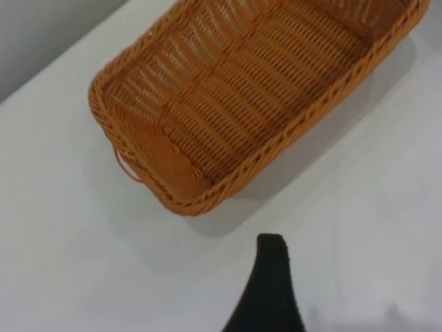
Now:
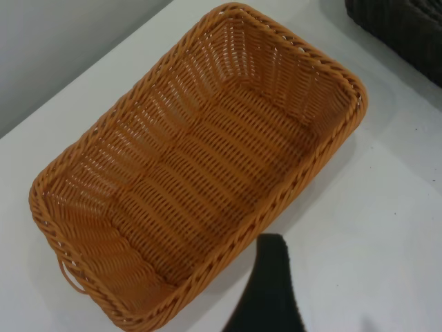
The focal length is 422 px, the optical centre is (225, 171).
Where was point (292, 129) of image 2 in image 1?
[348, 40]
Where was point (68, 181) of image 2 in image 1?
[123, 84]
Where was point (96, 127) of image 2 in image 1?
[151, 31]
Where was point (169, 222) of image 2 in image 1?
[218, 130]
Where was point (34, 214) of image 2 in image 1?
[93, 108]
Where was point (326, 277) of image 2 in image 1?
[372, 185]
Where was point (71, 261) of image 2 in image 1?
[126, 151]
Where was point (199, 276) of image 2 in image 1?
[246, 167]
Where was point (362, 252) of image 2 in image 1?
[412, 162]
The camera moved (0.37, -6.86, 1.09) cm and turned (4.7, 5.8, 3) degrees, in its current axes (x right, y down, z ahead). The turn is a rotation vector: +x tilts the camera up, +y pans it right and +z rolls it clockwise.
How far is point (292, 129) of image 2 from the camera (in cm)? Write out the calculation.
Match in image 1: (348, 40)
Lens distortion: small
With the camera's turn undone = (348, 40) rotated by (-4.7, -5.8, -3) degrees = (295, 75)
Shift in y = 75 - 129 = -54 px
Pixels from centre = 75 - 171 = -96 px
Depth = (focal length * move down - pixels from centre * move ahead) / shift = (422 * (-6.86) - (-96) * 1.09) / (-54) = (-2894.92 - (-104.64)) / (-54) = -2790.28 / (-54) = 51.7 cm
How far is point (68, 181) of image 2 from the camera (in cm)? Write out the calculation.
Match in image 1: (123, 84)
Lens distortion: small
With the camera's turn undone = (123, 84) rotated by (-4.7, -5.8, -3) degrees = (75, 124)
Shift in y = 124 - 181 = -57 px
Pixels from centre = 124 - 171 = -47 px
Depth = (focal length * move down - pixels from centre * move ahead) / shift = (422 * (-6.86) - (-47) * 1.09) / (-57) = (-2894.92 - (-51.23)) / (-57) = -2843.69 / (-57) = 49.9 cm
